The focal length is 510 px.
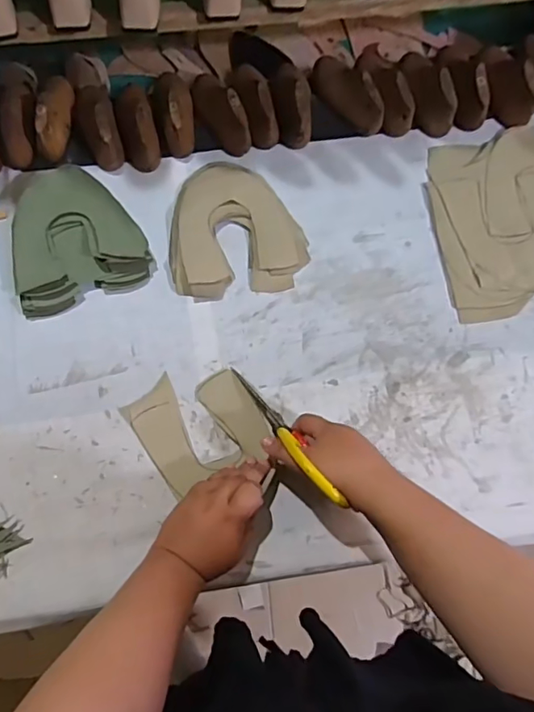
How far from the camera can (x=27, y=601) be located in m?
0.51

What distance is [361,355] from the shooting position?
2.170ft

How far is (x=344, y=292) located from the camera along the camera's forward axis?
0.69 meters

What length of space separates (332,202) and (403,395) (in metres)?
0.28

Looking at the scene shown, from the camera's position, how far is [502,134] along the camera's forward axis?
801 millimetres

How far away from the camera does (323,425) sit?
559 millimetres

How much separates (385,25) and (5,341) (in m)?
0.91

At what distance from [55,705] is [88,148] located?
66.8 cm

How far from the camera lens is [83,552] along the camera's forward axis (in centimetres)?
53.5

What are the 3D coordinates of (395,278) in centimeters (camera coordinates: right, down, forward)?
(16.1, -9.7, 70.8)

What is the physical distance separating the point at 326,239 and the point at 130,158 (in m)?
0.29

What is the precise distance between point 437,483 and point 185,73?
0.82 meters

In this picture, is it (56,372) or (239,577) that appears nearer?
(239,577)

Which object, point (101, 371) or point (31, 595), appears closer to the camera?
point (31, 595)

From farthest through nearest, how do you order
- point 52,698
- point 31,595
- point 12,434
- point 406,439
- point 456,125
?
1. point 456,125
2. point 406,439
3. point 12,434
4. point 31,595
5. point 52,698

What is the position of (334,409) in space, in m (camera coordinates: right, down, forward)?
(0.077, 0.066, 0.630)

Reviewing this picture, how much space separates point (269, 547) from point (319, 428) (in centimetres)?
14.6

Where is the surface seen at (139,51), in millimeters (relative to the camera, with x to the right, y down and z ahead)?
(-239, -555, 972)

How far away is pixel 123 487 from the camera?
564mm

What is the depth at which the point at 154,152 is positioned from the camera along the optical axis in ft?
2.34

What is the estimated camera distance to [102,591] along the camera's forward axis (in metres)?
0.53

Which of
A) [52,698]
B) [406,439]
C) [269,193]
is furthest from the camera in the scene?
[269,193]

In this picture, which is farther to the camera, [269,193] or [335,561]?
[269,193]
